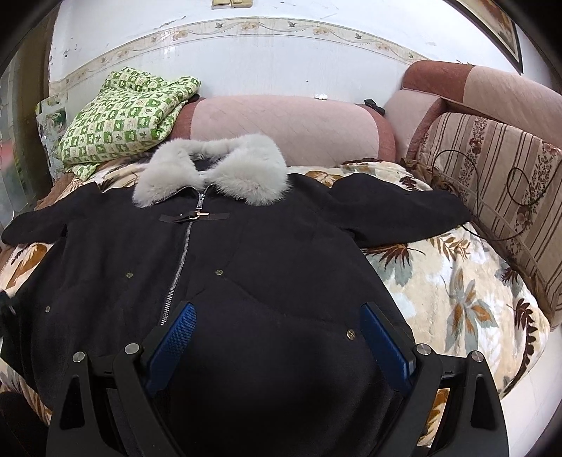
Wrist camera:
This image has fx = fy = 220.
Between the leaf-print blanket at (x=457, y=292) and the black coat at (x=246, y=253), the distance is 13 inches.
Seen from the camera, the black coat at (x=246, y=253) lies at a depth of 11 inches.
The camera is separated from the pink bolster at (x=281, y=123) by 24 inches.
